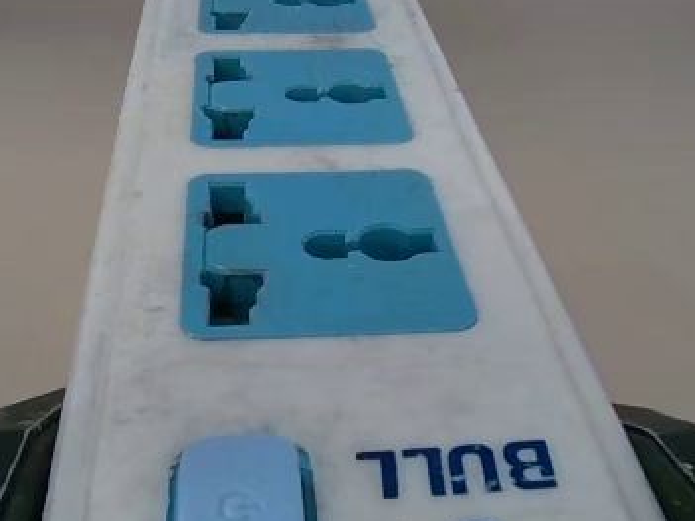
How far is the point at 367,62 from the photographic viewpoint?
5.16 inches

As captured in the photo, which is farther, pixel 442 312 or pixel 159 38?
pixel 159 38

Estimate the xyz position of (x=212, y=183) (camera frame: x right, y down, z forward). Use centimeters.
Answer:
(-1.8, -1.0, 10.2)

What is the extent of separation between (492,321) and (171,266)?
36mm

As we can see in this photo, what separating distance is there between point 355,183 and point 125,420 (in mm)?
47

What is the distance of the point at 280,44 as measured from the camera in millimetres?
134

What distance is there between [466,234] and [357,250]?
0.043 feet

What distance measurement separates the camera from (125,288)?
0.280 feet

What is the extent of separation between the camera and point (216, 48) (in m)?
0.133

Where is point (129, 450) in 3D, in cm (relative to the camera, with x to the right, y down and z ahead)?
(-2.0, 1.7, 6.7)

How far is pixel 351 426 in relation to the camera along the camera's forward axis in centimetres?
7.2

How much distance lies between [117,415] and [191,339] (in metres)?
0.012

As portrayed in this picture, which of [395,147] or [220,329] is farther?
[395,147]

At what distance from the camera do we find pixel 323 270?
0.089 m

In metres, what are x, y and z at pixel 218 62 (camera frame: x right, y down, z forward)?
(-0.021, -0.032, 0.130)

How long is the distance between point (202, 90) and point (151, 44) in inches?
0.86

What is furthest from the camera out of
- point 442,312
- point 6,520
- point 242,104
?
point 242,104

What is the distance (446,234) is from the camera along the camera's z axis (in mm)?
96

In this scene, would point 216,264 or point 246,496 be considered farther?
point 216,264

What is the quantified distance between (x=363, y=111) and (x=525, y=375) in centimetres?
5.5

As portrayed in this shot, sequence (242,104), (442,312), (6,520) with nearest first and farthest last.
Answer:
(6,520), (442,312), (242,104)

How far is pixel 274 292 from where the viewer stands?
0.280ft

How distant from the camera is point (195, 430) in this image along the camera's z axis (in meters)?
0.070
